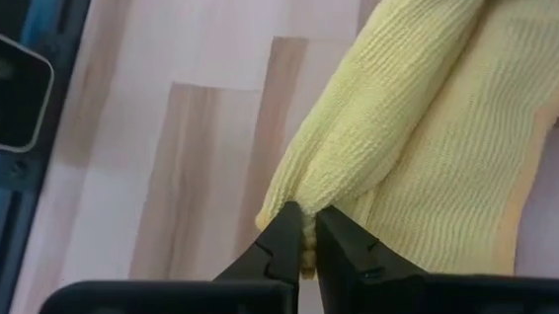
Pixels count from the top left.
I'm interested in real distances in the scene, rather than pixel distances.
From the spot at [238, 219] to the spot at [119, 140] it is 67 mm.
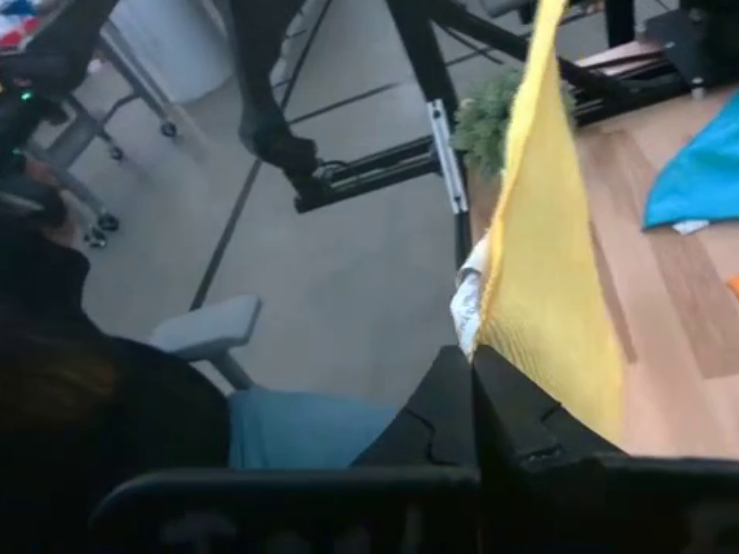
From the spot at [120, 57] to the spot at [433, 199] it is 3008 mm.
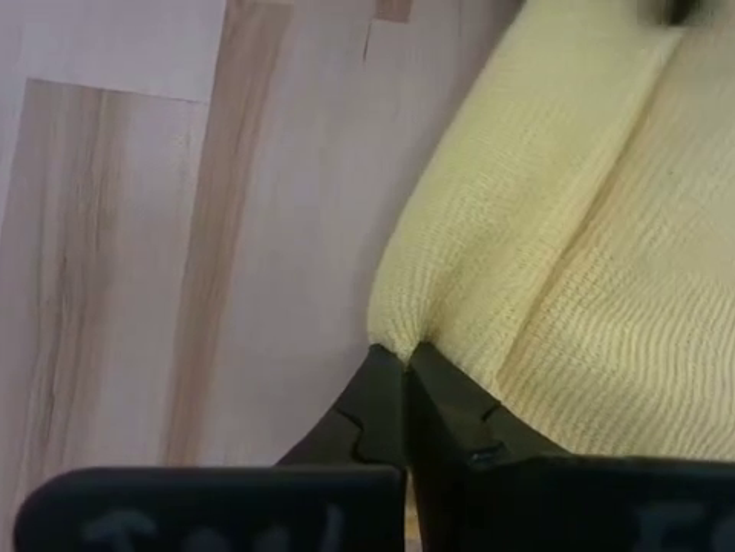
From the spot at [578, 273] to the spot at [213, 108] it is 80 mm.
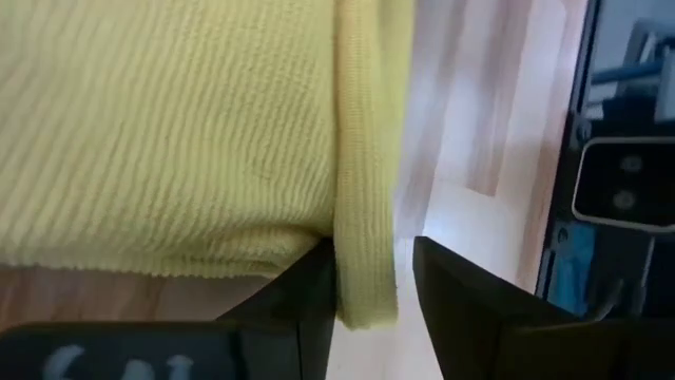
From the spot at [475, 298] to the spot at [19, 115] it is 95 mm.
